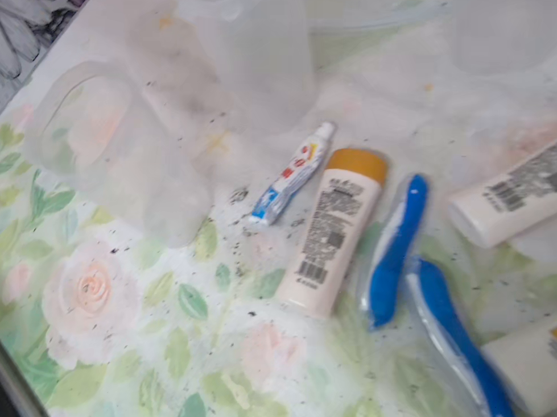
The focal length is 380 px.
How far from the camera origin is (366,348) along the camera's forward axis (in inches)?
10.64

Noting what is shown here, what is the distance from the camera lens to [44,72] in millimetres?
459

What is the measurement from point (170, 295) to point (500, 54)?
310 millimetres

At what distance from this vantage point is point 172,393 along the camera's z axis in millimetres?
281

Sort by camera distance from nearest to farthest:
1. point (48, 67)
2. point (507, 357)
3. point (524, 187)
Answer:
point (507, 357)
point (524, 187)
point (48, 67)

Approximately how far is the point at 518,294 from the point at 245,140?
0.733 ft

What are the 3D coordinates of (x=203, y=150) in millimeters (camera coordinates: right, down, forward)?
(-73, -50, 358)

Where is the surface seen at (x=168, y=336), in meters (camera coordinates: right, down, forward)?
(-0.091, 0.099, 0.298)

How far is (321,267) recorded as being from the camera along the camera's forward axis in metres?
0.268

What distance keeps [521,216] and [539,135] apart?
73mm

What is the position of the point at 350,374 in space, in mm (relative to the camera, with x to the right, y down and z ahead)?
(45, 105, 266)

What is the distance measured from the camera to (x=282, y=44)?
0.264 meters

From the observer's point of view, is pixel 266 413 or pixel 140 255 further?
pixel 140 255

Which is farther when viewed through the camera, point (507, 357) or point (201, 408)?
point (201, 408)

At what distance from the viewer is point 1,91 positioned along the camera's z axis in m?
0.510

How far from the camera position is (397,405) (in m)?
0.255

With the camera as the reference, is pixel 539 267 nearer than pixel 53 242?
Yes

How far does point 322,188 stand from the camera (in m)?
0.295

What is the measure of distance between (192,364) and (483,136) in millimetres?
265

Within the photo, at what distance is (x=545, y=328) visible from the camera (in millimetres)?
239

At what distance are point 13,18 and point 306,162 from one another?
1.563ft

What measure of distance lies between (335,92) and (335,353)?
0.662 feet

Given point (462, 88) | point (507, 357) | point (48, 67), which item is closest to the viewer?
point (507, 357)
